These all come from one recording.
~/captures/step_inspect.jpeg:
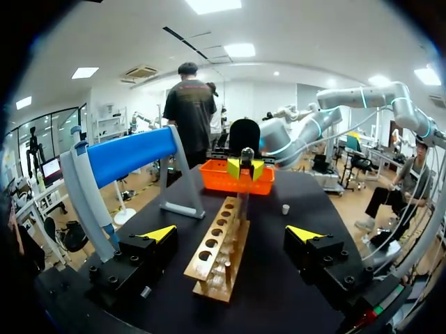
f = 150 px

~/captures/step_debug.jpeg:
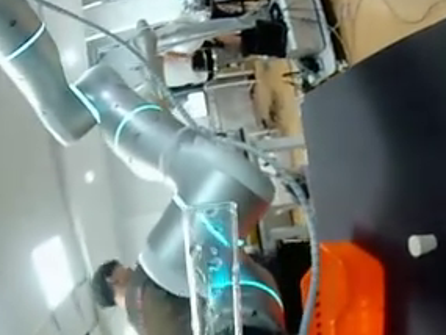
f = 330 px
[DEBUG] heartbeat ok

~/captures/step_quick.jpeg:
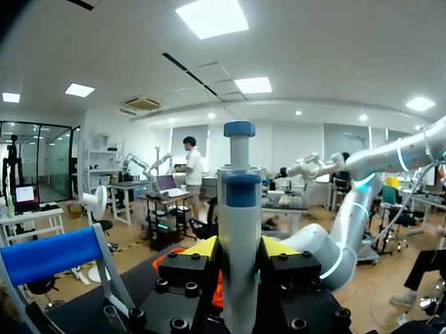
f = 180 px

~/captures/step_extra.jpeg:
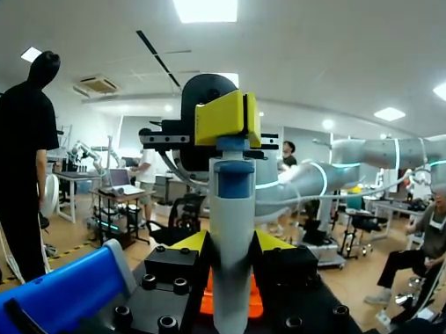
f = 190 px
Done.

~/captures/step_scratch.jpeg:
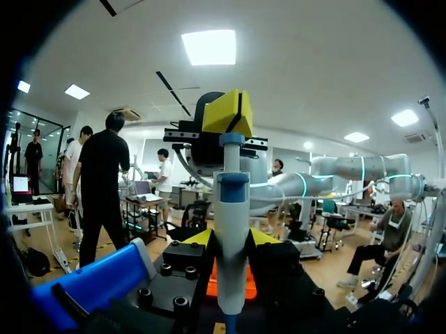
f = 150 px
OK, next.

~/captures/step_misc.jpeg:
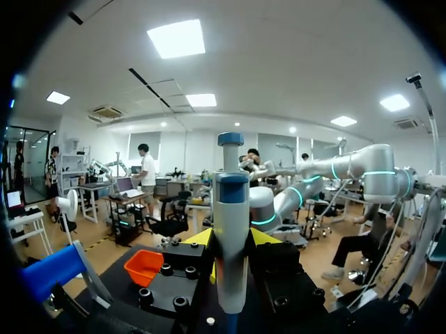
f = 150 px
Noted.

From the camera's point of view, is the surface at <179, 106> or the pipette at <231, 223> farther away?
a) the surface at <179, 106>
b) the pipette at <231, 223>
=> a
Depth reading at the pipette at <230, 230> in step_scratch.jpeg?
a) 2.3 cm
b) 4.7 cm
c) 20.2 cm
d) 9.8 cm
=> d
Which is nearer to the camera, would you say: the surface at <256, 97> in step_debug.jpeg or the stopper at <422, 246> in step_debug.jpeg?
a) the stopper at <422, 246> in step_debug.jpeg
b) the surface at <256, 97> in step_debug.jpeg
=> a
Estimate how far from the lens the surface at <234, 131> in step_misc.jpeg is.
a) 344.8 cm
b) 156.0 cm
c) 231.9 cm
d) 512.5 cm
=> d
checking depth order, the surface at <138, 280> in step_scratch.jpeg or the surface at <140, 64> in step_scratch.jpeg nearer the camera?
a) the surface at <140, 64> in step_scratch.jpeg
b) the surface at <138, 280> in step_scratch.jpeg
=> b
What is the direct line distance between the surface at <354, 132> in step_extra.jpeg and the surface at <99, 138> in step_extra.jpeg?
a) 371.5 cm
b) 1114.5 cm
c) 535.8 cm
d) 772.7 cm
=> d
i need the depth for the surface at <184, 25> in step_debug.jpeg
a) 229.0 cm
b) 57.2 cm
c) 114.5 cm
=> a
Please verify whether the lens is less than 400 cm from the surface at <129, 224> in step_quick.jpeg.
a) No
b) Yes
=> b
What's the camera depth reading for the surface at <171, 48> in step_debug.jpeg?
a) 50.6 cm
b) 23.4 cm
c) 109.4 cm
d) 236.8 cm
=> d
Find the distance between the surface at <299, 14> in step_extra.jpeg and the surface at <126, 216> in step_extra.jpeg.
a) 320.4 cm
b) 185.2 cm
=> a
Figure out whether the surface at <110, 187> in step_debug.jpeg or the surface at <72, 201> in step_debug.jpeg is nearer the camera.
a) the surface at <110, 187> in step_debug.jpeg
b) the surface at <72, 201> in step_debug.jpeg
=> b
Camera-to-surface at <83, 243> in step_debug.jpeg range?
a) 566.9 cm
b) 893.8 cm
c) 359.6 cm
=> c
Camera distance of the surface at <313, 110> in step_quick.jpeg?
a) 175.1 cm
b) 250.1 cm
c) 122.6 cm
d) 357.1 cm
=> d
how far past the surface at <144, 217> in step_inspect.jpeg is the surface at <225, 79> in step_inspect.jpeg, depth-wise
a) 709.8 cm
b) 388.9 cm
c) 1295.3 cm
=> b
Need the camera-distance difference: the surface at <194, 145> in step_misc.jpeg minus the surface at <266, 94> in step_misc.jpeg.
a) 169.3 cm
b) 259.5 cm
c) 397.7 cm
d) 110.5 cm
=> b
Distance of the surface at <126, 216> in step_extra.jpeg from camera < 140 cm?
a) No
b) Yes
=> a
